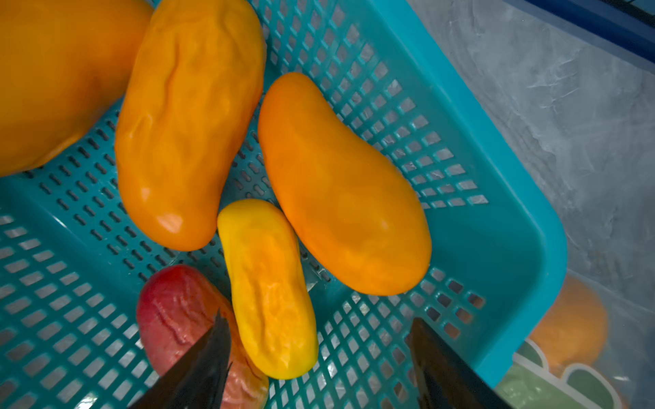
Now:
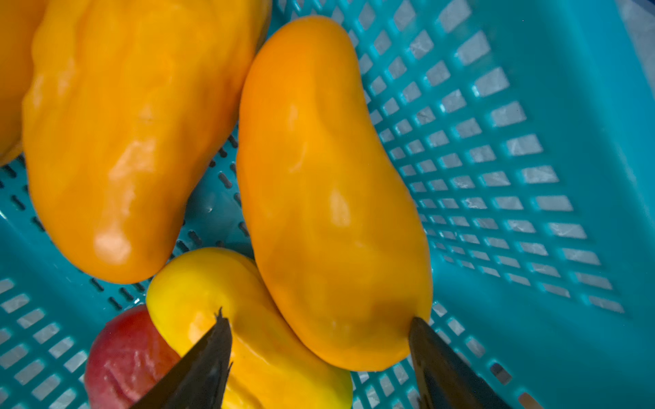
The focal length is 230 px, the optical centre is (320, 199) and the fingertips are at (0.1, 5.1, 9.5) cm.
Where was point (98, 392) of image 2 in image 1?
[146, 321]
